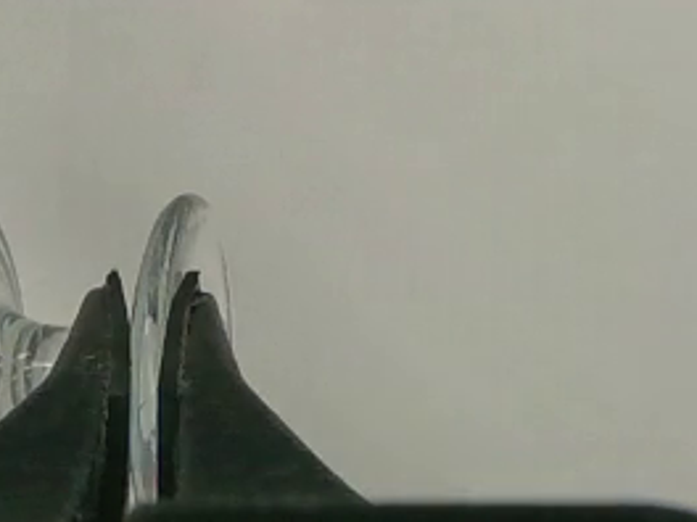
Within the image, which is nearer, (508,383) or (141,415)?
(141,415)

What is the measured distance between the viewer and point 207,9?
0.481 meters

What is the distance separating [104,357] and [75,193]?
0.330m

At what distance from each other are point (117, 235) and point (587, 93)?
0.756 ft

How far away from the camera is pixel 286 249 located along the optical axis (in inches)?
17.36

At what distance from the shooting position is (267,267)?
0.436 m

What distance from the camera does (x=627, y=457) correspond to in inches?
17.09

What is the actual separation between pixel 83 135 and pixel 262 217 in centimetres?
8.7

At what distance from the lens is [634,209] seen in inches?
18.93

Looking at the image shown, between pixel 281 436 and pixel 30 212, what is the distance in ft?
1.165

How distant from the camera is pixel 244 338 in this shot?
422mm

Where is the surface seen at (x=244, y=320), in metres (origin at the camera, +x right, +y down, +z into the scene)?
(-0.043, 0.024, 0.425)

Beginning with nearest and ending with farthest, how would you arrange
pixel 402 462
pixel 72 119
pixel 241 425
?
pixel 241 425
pixel 402 462
pixel 72 119

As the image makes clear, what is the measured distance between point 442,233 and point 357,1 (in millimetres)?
125

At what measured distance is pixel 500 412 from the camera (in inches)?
16.97

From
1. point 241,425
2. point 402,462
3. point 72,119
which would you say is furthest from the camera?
point 72,119

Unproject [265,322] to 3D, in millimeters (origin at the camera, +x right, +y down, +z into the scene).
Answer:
(-35, 25, 426)

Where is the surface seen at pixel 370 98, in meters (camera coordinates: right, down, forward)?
(0.009, -0.075, 0.478)

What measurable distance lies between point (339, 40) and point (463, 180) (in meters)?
0.089

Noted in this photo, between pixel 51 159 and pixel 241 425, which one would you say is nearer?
pixel 241 425

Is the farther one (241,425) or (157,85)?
(157,85)

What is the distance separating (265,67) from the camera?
1.556 feet

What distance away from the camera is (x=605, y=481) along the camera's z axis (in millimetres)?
429
